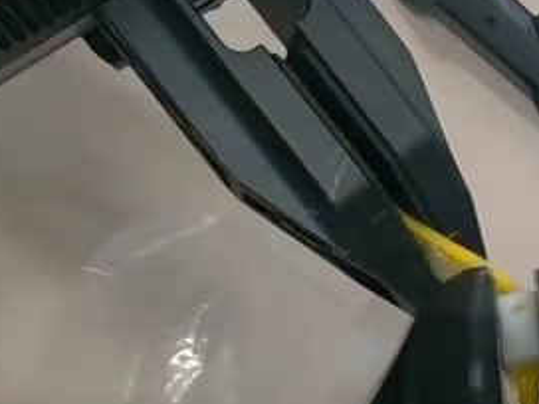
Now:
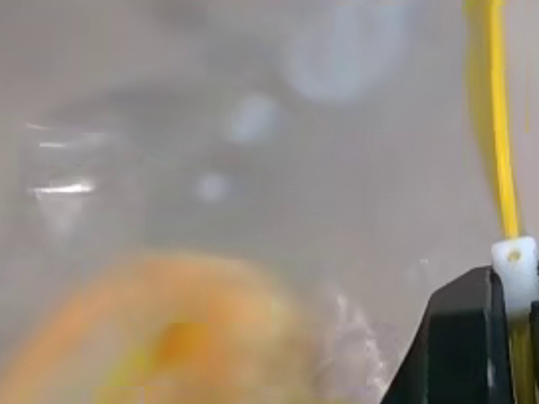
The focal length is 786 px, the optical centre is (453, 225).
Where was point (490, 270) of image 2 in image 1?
on the gripper
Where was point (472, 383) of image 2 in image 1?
on the gripper
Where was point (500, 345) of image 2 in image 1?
on the gripper
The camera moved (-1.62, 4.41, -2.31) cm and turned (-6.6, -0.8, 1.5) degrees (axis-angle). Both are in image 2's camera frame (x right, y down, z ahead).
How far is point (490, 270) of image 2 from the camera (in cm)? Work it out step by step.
Same point in image 1: it moves with the camera, so can't triangulate
Depth by eye ~ 9.2 cm
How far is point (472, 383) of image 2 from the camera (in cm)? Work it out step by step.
Same point in image 1: it moves with the camera, so can't triangulate
Depth by eye ~ 7.0 cm
